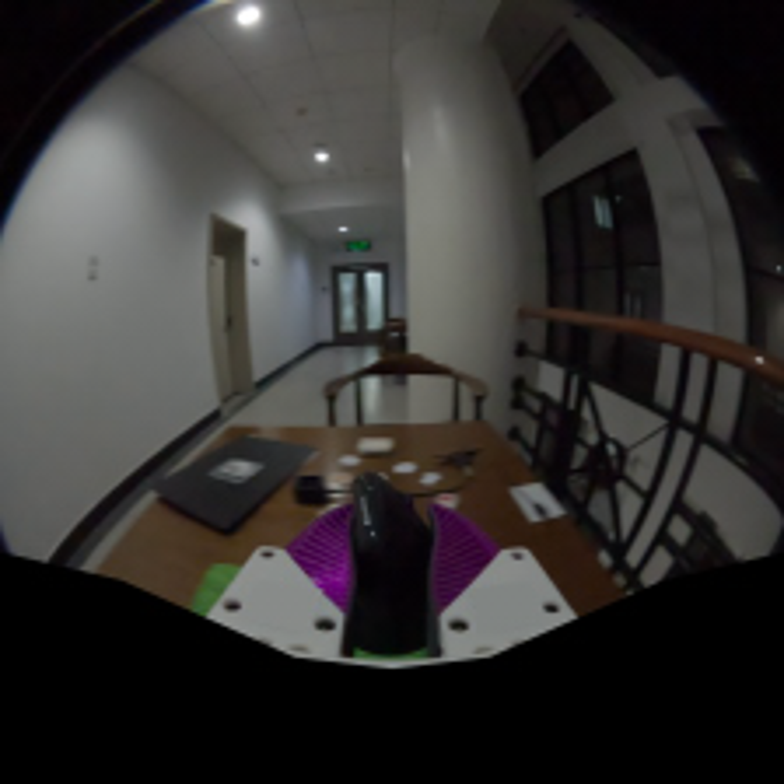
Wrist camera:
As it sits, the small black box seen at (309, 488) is 3 cm tall.
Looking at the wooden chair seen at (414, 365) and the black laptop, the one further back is the wooden chair.
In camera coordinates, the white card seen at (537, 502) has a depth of 43 cm.
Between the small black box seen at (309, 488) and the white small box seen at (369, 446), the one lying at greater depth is the white small box.
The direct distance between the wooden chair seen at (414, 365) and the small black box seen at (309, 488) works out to 101 cm.
